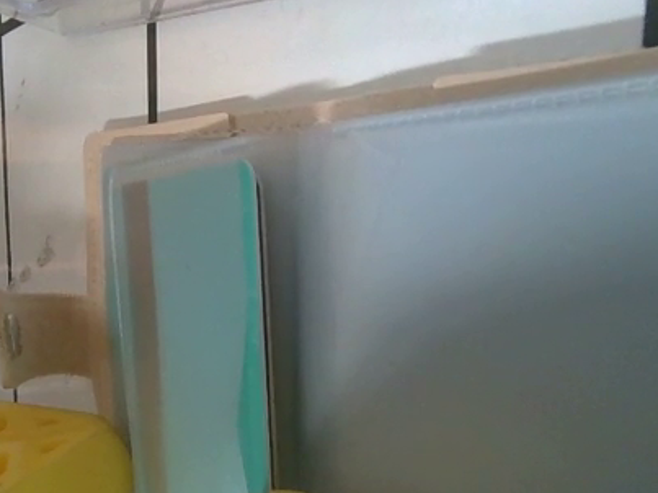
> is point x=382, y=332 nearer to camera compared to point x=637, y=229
no
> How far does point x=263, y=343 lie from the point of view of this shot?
106 millimeters
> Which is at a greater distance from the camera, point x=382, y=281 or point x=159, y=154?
point x=159, y=154
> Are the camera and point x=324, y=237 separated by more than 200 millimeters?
no
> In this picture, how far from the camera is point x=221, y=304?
113 millimeters
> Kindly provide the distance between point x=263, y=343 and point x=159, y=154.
49 millimeters
